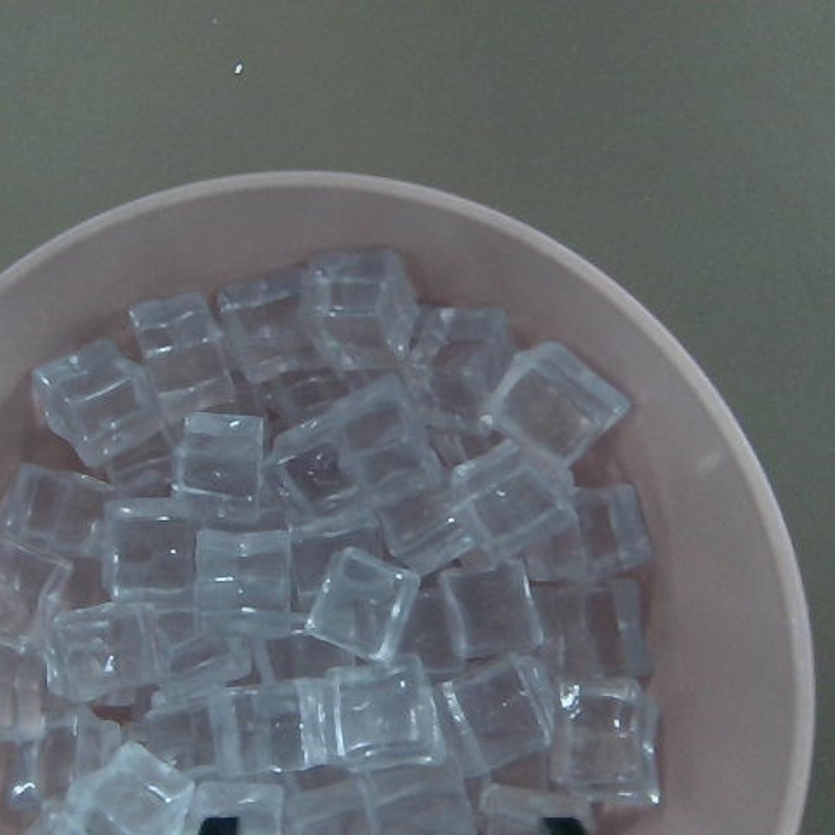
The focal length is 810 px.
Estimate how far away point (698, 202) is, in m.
0.26
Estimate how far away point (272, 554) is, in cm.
20.6
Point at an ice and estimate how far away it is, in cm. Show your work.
Pixel: (360, 607)
Endpoints: (345, 648), (380, 563)
Size in pixels = sqrt((380 - 345)^2 + (648 - 563)^2) = 92 px
True size: about 2.2 cm
Distance = focal length * true size / size in pixels = 810 * 2.2 / 92 = 19.4 cm
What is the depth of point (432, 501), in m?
0.20
